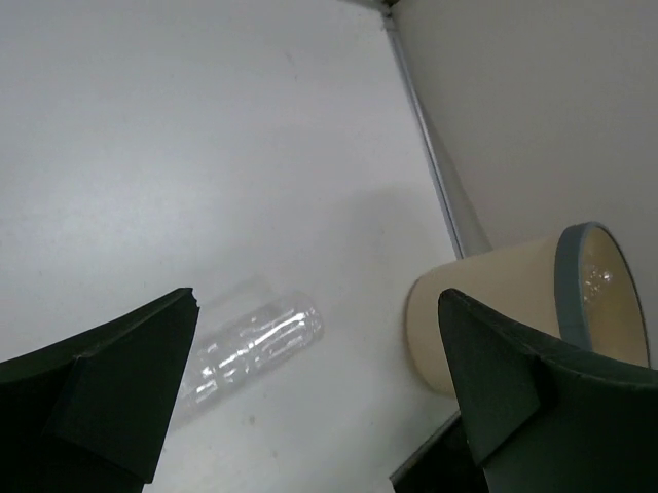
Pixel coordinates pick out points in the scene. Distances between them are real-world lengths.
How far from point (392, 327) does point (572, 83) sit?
1.599 ft

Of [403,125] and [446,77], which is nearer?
[403,125]

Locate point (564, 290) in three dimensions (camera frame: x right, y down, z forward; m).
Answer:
(0.241, 0.039, 0.413)

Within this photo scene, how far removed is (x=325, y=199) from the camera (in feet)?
1.77

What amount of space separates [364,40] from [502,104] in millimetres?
267

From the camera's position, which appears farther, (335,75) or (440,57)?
(440,57)

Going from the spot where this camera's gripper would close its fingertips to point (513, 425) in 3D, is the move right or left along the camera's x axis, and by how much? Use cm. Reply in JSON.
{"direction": "right", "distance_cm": 4.6}

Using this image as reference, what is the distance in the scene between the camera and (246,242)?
1.462ft

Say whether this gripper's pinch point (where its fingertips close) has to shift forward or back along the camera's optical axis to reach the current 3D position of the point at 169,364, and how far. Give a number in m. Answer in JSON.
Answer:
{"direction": "back", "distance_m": 0.023}

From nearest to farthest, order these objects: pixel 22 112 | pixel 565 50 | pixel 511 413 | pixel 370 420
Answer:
pixel 511 413
pixel 22 112
pixel 370 420
pixel 565 50

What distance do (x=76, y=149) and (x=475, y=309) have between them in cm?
37.2

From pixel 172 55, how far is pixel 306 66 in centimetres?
20.0

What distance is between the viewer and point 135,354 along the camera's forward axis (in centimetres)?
10.5

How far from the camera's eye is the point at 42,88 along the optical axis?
0.34m

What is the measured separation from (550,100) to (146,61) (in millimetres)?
612

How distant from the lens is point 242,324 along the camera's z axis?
1.383ft

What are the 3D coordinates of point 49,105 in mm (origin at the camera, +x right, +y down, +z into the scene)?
(-244, -127, 345)

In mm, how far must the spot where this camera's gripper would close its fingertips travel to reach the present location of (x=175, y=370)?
54

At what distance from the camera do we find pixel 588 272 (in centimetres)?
55.7

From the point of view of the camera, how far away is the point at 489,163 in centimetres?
74.3

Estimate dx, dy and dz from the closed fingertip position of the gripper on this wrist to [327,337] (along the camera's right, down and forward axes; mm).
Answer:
(0, 88, 345)

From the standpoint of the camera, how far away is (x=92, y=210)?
35.0 cm

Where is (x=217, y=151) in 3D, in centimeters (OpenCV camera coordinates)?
(-12.7, -11.2, 44.5)

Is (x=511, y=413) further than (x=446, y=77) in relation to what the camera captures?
No

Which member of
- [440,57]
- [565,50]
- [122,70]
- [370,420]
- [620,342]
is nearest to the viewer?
[122,70]

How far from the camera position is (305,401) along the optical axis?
0.46 meters

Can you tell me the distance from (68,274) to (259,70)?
13.11 inches
